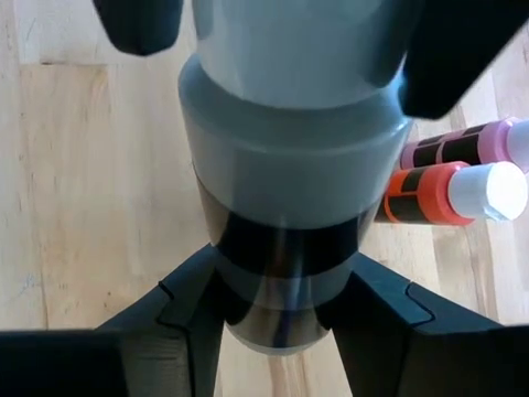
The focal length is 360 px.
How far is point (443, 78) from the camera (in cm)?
3.5
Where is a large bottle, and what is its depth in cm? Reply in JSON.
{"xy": [288, 189], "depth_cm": 4.7}
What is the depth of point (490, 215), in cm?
16.3
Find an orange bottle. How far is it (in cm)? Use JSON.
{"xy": [454, 193], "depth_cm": 17.4}
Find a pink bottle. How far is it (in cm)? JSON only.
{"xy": [498, 143], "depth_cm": 19.5}
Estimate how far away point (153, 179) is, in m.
0.209
